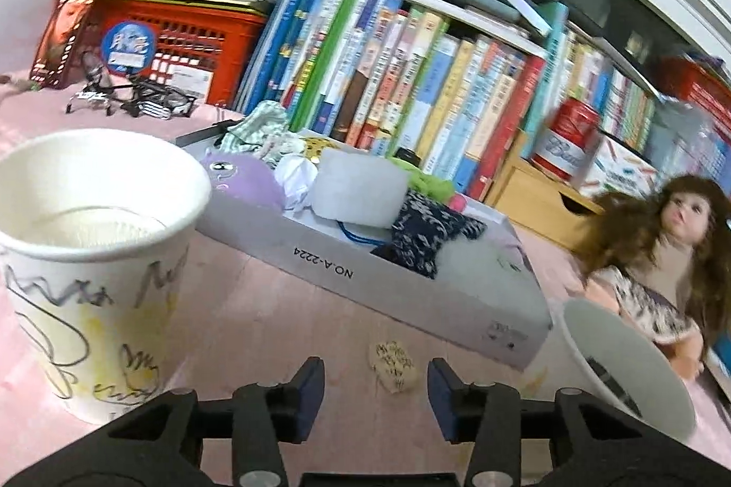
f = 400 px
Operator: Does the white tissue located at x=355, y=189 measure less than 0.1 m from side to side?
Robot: Yes.
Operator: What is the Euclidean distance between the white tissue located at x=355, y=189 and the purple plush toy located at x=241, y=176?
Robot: Around 0.082 m.
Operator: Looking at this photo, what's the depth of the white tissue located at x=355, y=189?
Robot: Around 0.279 m.
